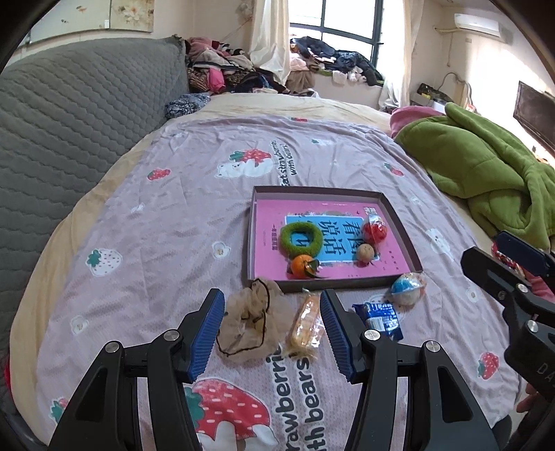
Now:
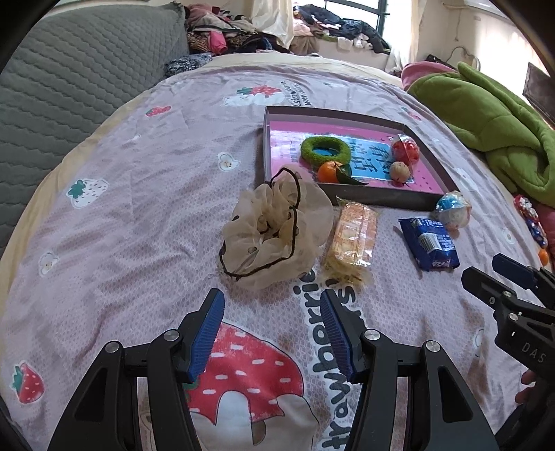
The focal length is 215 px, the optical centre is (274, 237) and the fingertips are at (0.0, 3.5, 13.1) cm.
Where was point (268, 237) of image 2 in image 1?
[248, 324]
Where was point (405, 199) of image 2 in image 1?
[363, 282]
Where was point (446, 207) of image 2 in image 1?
[398, 290]
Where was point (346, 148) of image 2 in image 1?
[318, 235]
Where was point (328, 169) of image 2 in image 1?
[298, 265]
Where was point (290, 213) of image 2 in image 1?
[262, 314]
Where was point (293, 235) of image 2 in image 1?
[263, 332]
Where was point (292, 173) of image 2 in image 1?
[265, 285]
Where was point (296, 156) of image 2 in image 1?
[276, 243]
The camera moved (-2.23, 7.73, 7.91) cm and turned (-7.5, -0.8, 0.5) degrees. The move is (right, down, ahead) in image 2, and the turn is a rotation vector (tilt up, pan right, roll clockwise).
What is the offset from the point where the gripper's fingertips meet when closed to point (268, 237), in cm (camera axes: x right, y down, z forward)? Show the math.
Match in image 1: (248, 324)
Lens distortion: too large to triangulate
Estimated depth ~ 18.5 cm
Right of the camera = (x - centre x) * depth / focal length = (268 - 274) * 18.5 / 215 = -0.5 cm
Down from the camera = (y - centre y) * depth / focal length = (237 - 237) * 18.5 / 215 = 0.0 cm
Offset = (right, down, depth) - fingertips = (-0.5, 0.0, 18.5) - (0.0, 3.5, 13.1) = (-0.5, -3.5, 5.4) cm
Would the fingertips close on that exact spot? no
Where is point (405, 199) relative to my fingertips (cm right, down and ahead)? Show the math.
Match in image 1: (363, 282)
Lens distortion: too large to triangulate
Estimated depth ~ 23.1 cm
Right of the camera ~ 16.5 cm
Down from the camera ~ -4.8 cm
Offset = (right, down, depth) - fingertips = (16.5, -4.8, 23.1) - (0.0, 3.5, 13.1) = (16.5, -8.3, 10.0) cm
Would the fingertips close on that exact spot? no
